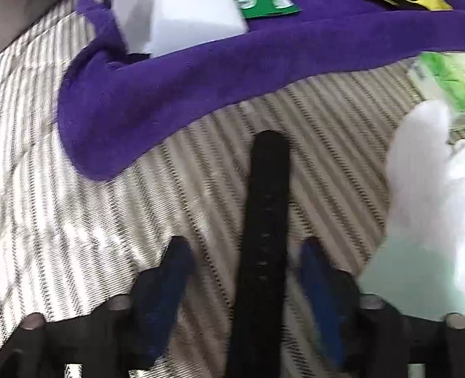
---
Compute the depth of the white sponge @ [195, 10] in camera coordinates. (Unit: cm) It's roughly 15.0 cm from the lens.
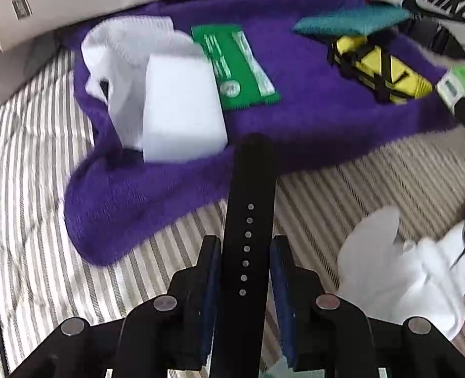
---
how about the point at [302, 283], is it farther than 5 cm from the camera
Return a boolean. True
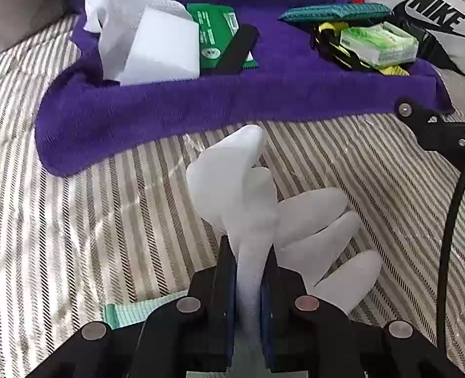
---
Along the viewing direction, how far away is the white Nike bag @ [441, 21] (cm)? 33.5 cm or so.
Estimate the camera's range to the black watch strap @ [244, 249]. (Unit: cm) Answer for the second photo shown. It's roughly 12.7 cm from the lens.
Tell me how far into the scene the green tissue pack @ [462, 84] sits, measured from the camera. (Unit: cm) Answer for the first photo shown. The depth is 15.1 cm.
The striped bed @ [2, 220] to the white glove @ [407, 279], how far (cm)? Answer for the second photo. They're about 29.0 cm apart.
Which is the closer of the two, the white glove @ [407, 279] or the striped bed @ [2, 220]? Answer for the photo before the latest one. The white glove.
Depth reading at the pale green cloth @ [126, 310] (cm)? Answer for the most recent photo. The pale green cloth @ [126, 310] sits about 12.3 cm away.
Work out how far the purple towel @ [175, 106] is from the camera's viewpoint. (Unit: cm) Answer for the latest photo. The camera is 18.3 cm from the purple towel @ [175, 106].
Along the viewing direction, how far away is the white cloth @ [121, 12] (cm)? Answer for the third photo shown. 22.1 cm from the camera.
